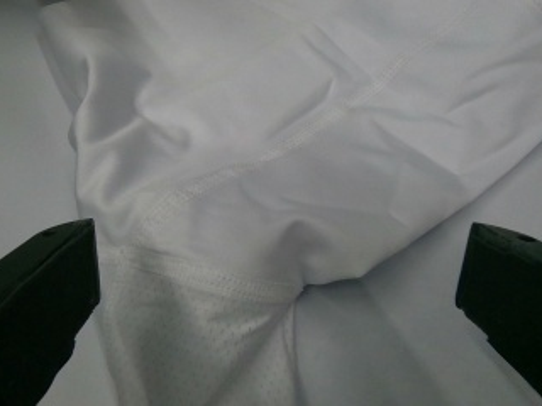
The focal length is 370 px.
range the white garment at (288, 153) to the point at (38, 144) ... 11.8 cm
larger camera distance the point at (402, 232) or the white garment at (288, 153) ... the white garment at (288, 153)
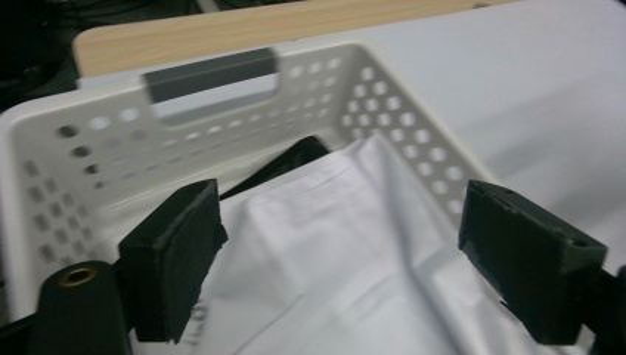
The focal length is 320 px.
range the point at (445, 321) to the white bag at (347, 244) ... 7.7 cm
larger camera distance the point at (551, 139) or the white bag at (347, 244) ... the point at (551, 139)
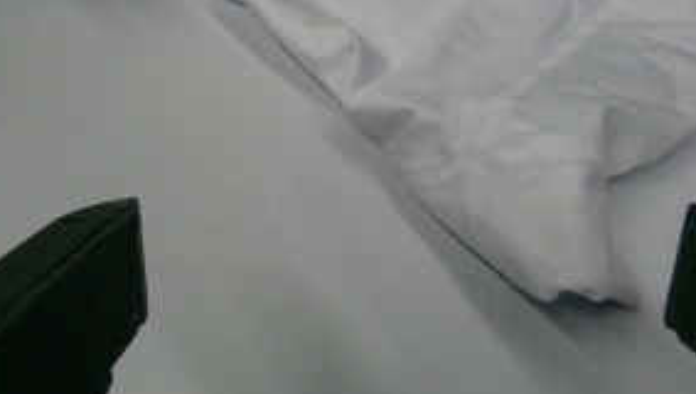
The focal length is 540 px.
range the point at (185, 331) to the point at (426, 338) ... 7.3 cm
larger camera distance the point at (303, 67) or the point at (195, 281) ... the point at (303, 67)
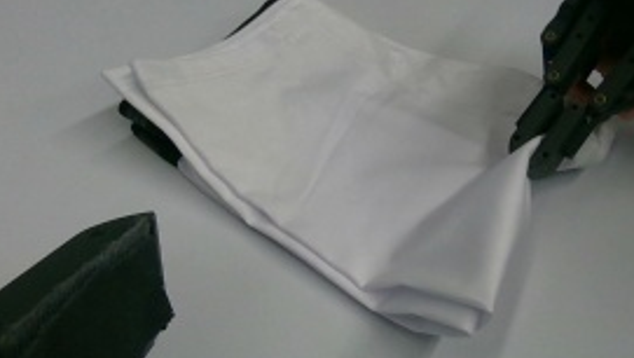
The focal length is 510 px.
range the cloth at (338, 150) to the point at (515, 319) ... 12.7 cm
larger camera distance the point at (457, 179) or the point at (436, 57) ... the point at (436, 57)
